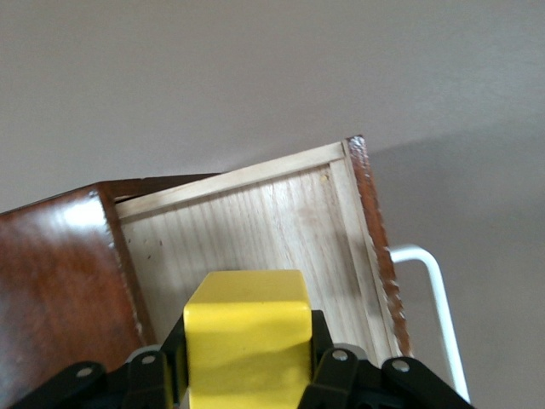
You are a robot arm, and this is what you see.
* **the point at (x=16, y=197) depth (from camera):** 0.458 m
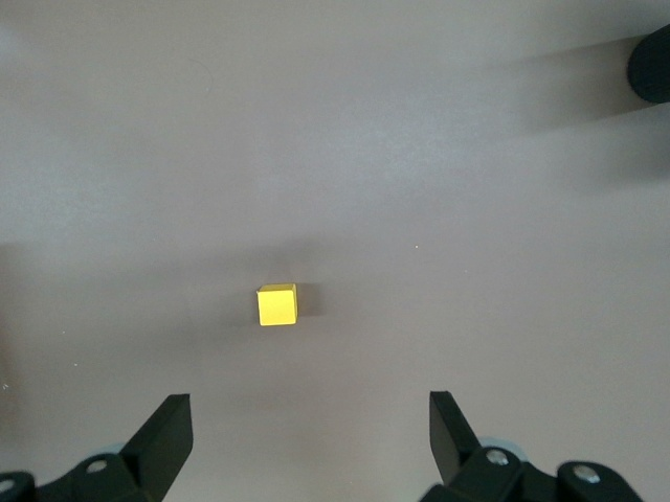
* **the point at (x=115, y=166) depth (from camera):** 0.584 m
